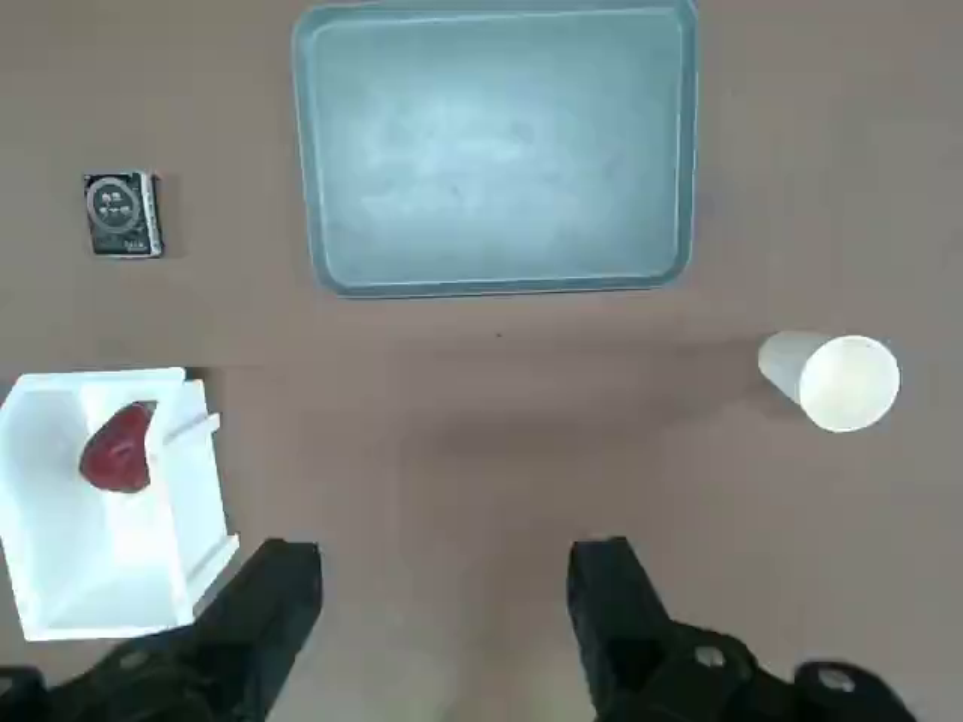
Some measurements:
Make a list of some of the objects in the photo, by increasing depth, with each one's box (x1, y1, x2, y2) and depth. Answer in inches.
- white cup: [758, 331, 900, 433], 18.3 in
- small black box: [84, 170, 164, 259], 20.5 in
- red fruit: [80, 402, 155, 493], 20.6 in
- blue tray: [293, 0, 698, 298], 20.6 in
- white plastic container: [0, 369, 238, 641], 23.1 in

